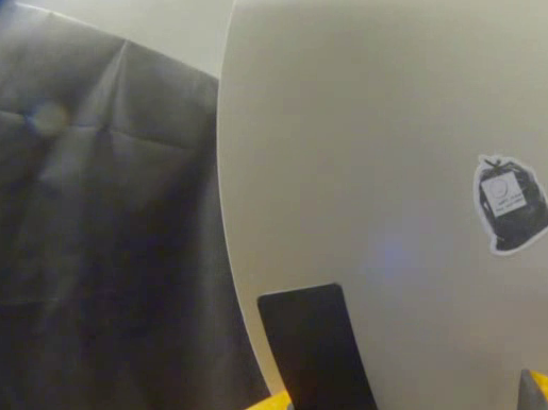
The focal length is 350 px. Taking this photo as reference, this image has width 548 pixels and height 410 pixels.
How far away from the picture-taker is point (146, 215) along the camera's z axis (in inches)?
33.20

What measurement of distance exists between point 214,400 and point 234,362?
14.4 cm

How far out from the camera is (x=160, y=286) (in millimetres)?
817

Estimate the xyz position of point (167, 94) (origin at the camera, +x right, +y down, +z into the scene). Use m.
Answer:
(-0.350, -0.358, 0.951)

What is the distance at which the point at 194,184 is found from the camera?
99.7 centimetres

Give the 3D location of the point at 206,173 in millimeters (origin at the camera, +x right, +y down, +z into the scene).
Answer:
(-209, -106, 1045)

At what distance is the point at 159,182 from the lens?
0.894 m

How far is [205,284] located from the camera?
0.917 meters

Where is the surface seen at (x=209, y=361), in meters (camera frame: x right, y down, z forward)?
(-0.210, 0.433, 0.819)

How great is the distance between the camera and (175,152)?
959 millimetres

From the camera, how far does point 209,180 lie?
1.044 metres

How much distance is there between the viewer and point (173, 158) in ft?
3.126

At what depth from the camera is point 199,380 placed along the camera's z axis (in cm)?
77.1

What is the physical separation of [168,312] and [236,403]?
32.1 centimetres
